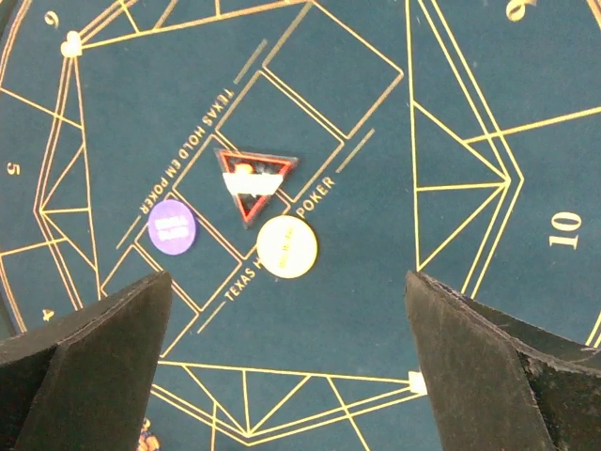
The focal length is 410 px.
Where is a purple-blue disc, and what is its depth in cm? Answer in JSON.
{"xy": [172, 223], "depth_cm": 35.0}
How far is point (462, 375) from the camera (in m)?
0.102
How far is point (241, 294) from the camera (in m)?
0.339
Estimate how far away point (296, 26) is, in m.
0.304
